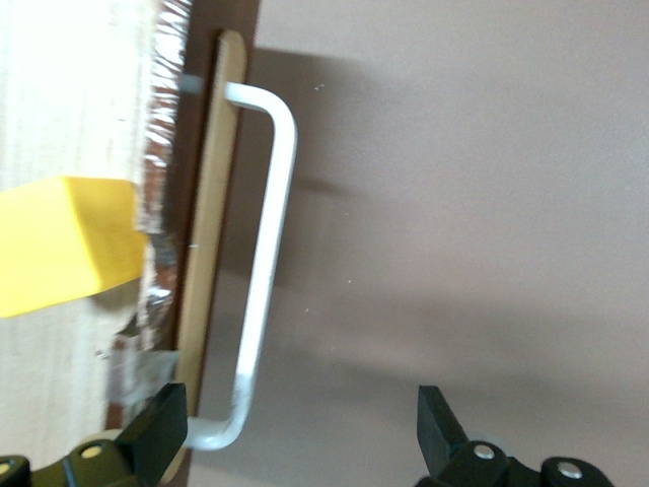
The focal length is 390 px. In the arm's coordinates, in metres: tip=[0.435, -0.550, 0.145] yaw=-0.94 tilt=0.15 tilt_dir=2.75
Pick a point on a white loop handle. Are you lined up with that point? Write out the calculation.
White loop handle: at (263, 273)
Where the gripper would land: (340, 292)
Offset right in the picture ≈ -0.018 m
Offset up in the picture ≈ 0.049 m
Picture right, in the arm's axes = (cos(yaw), sin(yaw)) = (cos(-0.94), sin(-0.94)) = (0.590, -0.808)
Picture up, in the arm's axes = (-sin(yaw), cos(yaw)) = (0.808, 0.590)
Move = offset right * picture right + offset up * picture up = -0.018 * (0.590, -0.808) + 0.049 * (0.808, 0.590) = (0.029, 0.043) m
Target = tip + move = (0.435, -0.550) + (0.029, 0.043) = (0.464, -0.507) m
Distance to move = sqrt(0.029^2 + 0.043^2) = 0.052 m
Lined up (within 0.02 m)? 0.052 >= 0.02, so no
